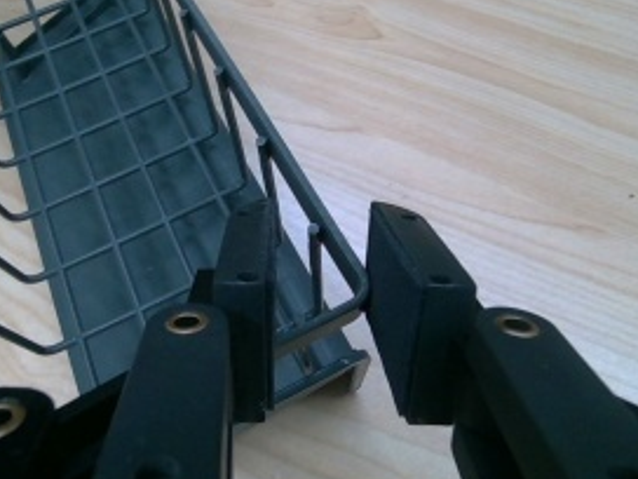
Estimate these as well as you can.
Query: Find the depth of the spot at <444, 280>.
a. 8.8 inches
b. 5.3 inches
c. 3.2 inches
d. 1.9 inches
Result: c.
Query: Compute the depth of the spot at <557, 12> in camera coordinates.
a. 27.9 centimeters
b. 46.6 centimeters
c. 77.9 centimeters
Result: a.
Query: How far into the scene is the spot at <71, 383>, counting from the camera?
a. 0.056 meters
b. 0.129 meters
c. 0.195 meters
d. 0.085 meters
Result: c.
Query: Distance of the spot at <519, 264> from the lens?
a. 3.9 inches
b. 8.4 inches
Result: b.
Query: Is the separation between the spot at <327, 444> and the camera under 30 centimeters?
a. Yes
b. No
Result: a.
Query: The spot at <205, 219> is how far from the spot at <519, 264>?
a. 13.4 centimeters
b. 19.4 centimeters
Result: a.
